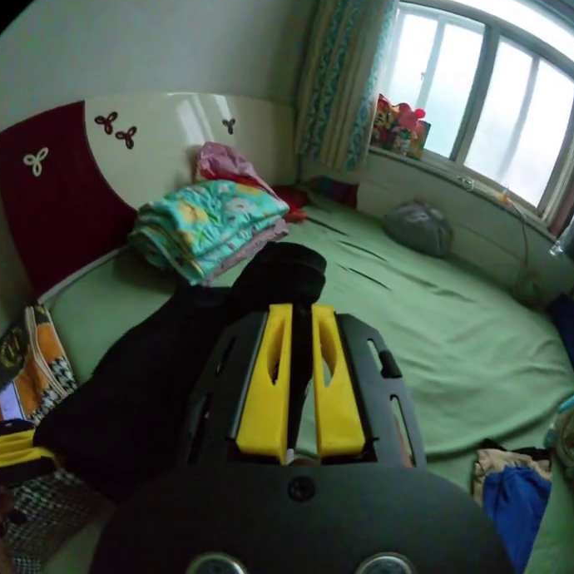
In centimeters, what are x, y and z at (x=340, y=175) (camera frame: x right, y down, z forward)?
(40.2, -88.7, 170.8)

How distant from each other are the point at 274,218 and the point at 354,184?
0.939m

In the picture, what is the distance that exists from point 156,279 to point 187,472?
90.5 cm

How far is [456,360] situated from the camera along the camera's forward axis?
2.191 ft

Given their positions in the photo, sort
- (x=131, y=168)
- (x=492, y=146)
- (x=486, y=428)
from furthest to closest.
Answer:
(x=492, y=146) → (x=131, y=168) → (x=486, y=428)

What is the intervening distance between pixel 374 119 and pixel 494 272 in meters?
1.429

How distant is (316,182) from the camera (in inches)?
72.41

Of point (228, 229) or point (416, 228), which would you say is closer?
point (228, 229)

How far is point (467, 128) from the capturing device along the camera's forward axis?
3.912 ft

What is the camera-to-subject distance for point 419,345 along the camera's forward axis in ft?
2.333

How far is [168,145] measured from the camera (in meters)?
0.904

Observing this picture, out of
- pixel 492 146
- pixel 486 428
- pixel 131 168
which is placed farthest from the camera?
pixel 492 146

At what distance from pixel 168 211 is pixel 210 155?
1.684ft

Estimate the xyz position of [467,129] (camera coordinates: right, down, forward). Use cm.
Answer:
(128.4, -122.6, 118.9)

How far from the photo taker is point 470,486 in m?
0.324

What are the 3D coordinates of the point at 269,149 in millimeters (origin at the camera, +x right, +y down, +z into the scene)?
(-140, -962, 1501)

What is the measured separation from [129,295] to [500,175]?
2.501 m

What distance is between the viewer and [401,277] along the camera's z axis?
1.068 m

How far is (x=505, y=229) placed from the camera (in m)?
1.153

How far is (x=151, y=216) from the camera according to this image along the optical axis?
0.805 m

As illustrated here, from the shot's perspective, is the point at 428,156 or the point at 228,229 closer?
the point at 228,229

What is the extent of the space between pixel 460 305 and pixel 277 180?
58.52 inches

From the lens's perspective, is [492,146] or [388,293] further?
[492,146]
